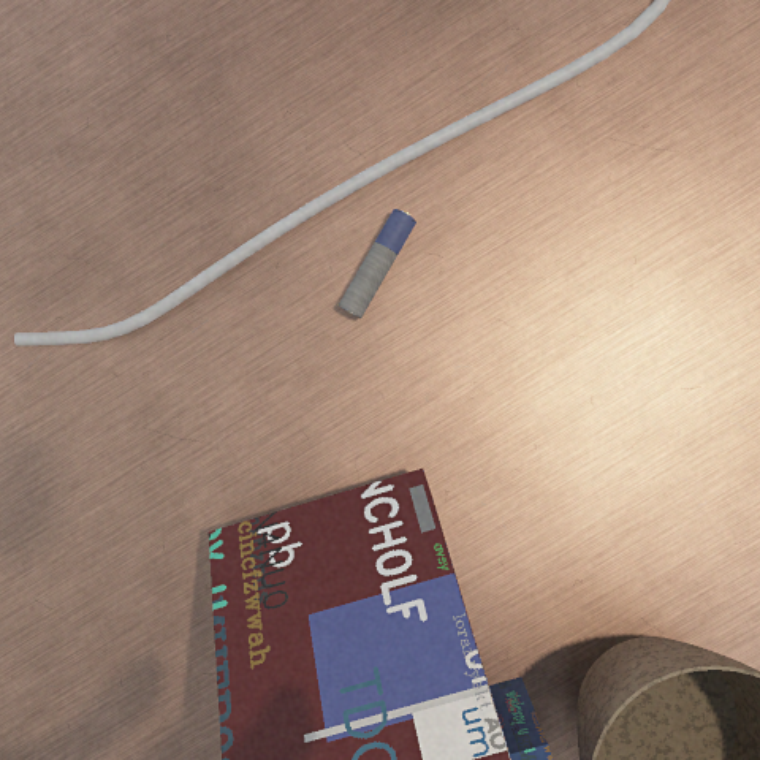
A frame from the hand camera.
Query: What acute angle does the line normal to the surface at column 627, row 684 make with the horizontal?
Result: 5 degrees
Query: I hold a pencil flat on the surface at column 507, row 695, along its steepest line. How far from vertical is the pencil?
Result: 0 degrees
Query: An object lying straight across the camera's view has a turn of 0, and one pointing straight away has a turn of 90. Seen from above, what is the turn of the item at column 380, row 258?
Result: 60 degrees
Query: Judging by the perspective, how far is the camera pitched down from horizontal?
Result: 87 degrees
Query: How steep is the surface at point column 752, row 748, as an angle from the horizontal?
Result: 79 degrees
